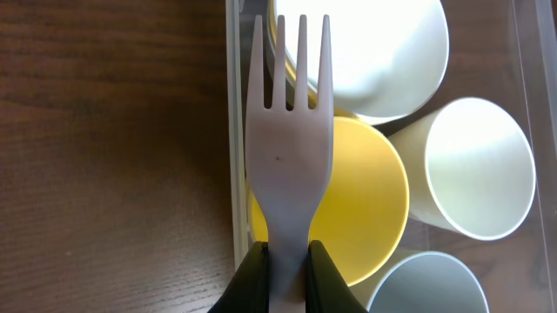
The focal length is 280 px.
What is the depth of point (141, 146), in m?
0.18
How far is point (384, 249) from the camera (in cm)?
13.2
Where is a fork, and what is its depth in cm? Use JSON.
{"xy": [287, 168], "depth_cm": 8.5}
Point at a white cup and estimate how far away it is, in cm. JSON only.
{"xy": [463, 148], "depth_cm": 19.0}
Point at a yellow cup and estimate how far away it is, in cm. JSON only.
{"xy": [359, 223], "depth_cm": 14.6}
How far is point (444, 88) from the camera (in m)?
0.26
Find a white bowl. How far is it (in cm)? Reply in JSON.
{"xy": [389, 34], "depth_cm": 20.9}
